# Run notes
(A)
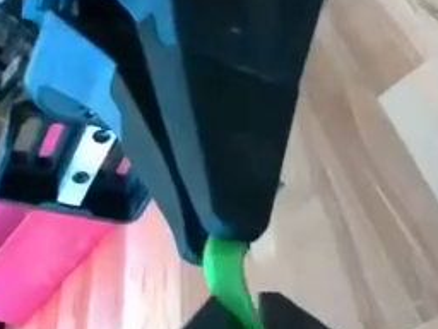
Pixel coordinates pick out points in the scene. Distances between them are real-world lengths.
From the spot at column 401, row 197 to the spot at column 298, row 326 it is 0.200 metres.
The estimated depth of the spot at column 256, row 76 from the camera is 0.113 metres.
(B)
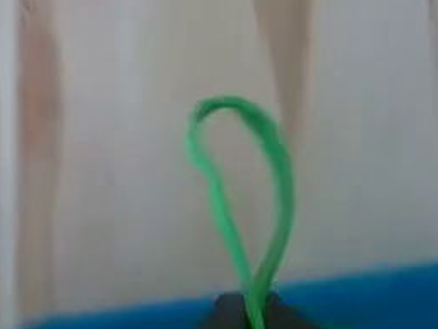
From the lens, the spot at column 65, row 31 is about 0.217 metres away.
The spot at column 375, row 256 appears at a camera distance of 0.225 metres.
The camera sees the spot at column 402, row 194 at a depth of 0.235 metres.
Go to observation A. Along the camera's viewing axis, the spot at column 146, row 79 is 0.128 metres out.
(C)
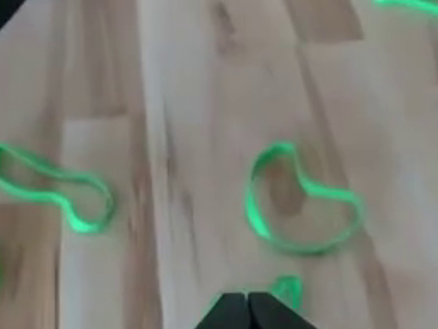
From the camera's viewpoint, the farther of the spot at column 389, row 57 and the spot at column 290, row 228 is the spot at column 389, row 57.
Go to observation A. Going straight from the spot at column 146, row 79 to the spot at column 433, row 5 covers 0.264 metres.
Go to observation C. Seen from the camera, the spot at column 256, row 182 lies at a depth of 0.273 metres.
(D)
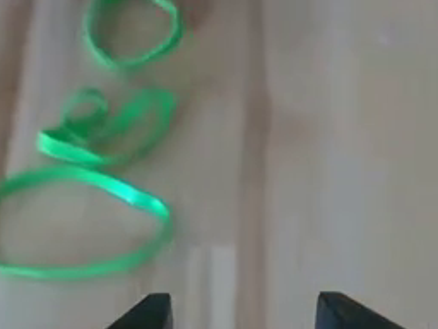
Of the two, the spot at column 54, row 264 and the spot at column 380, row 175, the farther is the spot at column 380, row 175.
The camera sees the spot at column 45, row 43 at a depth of 0.226 metres.
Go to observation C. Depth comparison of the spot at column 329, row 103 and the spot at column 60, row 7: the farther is the spot at column 60, row 7.
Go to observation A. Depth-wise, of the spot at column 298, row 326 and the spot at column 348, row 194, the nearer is the spot at column 298, row 326.
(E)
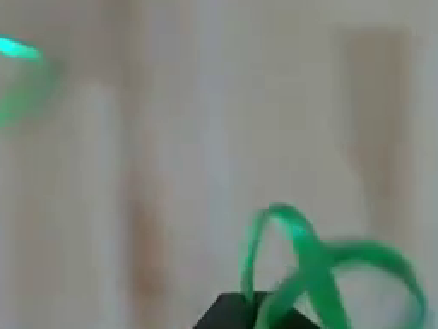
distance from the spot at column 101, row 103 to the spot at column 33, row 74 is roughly 0.029 metres
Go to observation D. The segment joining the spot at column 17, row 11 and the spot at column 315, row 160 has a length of 0.135 metres.
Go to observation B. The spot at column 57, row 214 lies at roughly 0.199 metres from the camera.
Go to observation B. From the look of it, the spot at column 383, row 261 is 0.225 metres from the camera.
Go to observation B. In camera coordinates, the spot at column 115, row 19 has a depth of 0.223 metres.
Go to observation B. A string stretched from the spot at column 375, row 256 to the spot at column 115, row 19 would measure 0.140 metres.
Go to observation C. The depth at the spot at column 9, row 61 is 0.324 metres.
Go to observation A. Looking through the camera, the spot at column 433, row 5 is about 0.339 metres away.
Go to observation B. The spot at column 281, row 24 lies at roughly 0.241 metres from the camera.
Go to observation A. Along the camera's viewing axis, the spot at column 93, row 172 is 0.190 metres out.
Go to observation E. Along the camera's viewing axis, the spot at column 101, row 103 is 0.219 metres out.
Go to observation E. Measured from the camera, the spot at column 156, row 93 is 0.223 metres away.
